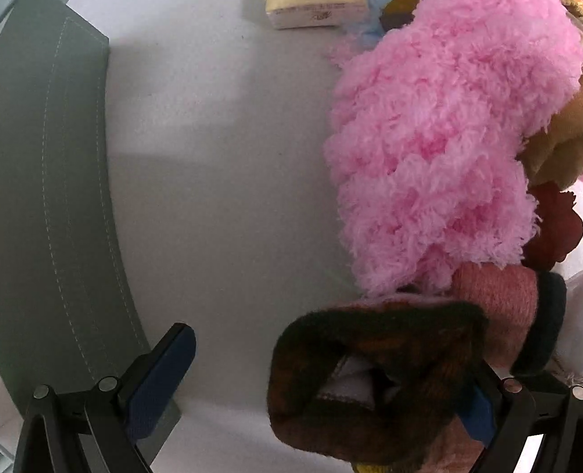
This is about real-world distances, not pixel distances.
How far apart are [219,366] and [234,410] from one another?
0.097ft

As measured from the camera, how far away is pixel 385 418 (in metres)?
0.06

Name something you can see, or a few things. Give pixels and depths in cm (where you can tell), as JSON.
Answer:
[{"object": "grey stitched mat", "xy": [37, 209]}, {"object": "white table", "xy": [225, 191], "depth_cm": 12.6}]

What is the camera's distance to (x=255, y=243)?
125mm

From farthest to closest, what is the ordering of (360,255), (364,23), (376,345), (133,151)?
(133,151)
(364,23)
(360,255)
(376,345)

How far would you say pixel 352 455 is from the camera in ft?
0.20

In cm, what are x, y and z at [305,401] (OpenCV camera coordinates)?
(0.3, 4.7, 6.9)

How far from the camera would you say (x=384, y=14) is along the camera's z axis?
10.3 centimetres

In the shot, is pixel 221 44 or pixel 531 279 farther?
pixel 221 44

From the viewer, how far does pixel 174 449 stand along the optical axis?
13.7 centimetres

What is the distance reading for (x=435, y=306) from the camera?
0.215ft

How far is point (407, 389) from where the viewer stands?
62 millimetres

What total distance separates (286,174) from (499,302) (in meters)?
0.10

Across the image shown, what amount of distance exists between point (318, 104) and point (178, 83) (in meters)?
0.08

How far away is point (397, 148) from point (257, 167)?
7.0 centimetres

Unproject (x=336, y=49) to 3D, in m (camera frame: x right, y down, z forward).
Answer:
(0.021, -0.097, 0.118)

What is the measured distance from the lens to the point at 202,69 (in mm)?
125

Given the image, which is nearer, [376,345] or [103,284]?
[376,345]
